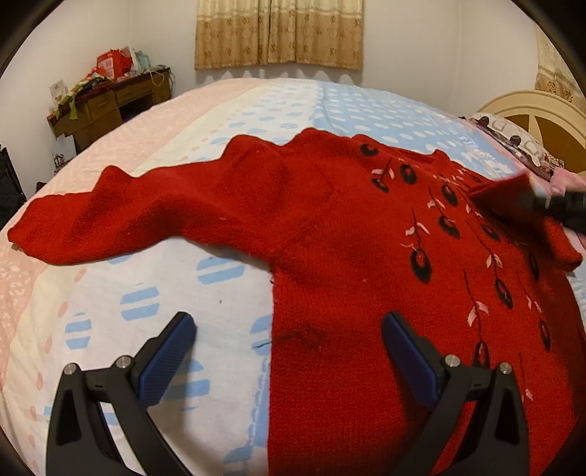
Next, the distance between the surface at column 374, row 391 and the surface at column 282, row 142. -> 11.4 in.
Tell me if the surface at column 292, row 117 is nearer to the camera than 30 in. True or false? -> True.
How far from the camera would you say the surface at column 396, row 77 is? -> 55.6 in.
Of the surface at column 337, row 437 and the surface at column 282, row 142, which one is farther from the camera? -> The surface at column 282, row 142.
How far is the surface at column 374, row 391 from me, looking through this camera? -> 3.2 in.
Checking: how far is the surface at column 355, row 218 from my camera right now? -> 6.1 in.
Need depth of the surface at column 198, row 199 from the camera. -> 5.4 in.
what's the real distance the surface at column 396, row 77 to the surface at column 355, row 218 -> 87.9 in.
